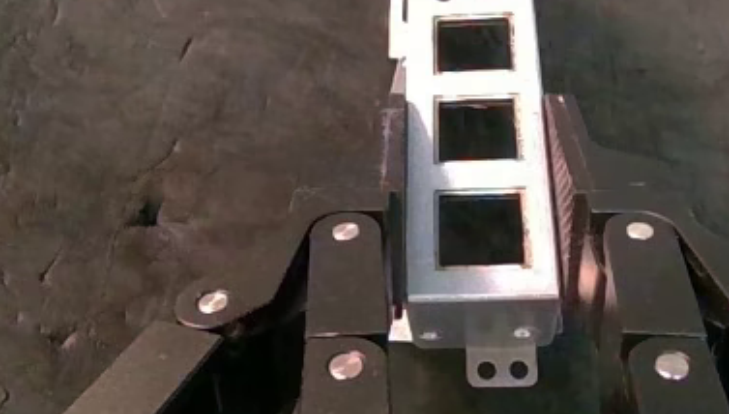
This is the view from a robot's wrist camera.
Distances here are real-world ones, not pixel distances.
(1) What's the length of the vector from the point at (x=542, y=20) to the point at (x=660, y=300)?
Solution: I'd say 147 mm.
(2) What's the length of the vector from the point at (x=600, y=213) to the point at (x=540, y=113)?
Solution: I'd say 42 mm.
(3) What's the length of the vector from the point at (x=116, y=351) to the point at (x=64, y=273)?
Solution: I'd say 17 mm.
